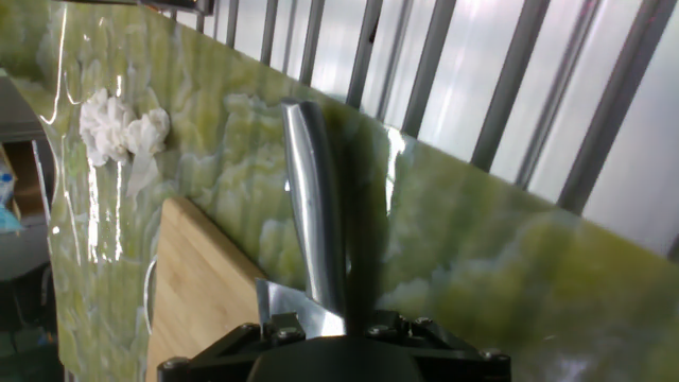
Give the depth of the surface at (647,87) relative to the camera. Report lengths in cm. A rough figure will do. 16
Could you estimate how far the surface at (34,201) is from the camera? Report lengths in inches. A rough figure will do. 75
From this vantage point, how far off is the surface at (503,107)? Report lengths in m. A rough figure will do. 0.20
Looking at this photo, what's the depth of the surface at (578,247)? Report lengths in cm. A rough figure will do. 18
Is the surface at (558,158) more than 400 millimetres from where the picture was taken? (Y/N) N
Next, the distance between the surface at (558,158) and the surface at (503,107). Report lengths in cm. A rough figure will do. 3
